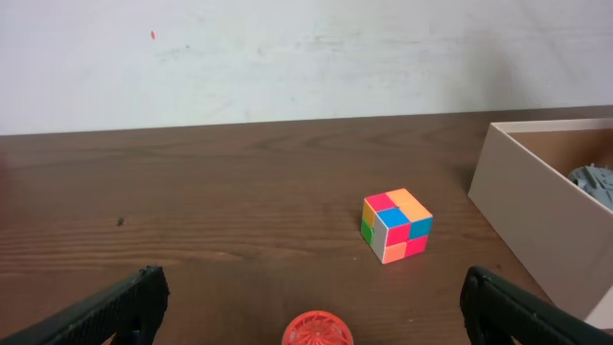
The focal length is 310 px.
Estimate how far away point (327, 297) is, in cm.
28.0
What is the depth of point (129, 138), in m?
0.566
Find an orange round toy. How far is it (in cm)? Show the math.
Pixel: (316, 329)
Edge pixels: (286, 327), (348, 327)
Apparent size = 348 - 286 = 62 px
Real size ≈ 4.6 cm
Distance from the camera = focal length · real size / apparent size = 310 · 4.6 / 62 = 23.0 cm
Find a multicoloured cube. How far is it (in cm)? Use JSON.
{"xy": [397, 219], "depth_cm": 29.1}
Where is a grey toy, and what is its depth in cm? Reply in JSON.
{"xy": [592, 177], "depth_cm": 30.8}
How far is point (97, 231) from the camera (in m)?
0.360
